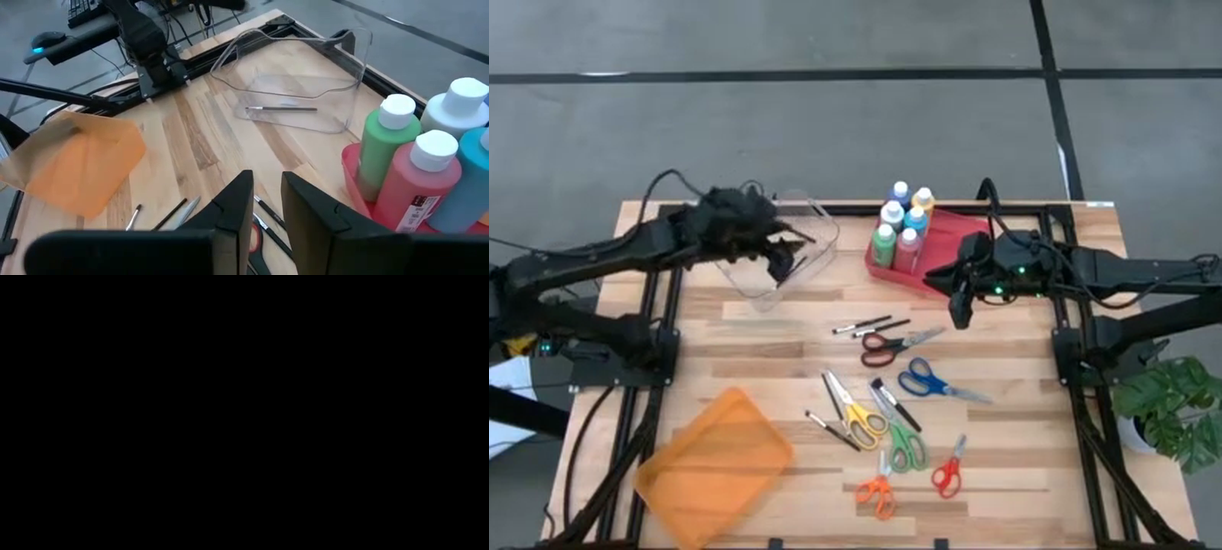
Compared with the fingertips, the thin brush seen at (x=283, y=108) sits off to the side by 6.3 cm right.
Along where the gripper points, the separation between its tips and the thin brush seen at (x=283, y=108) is 38.6 cm.
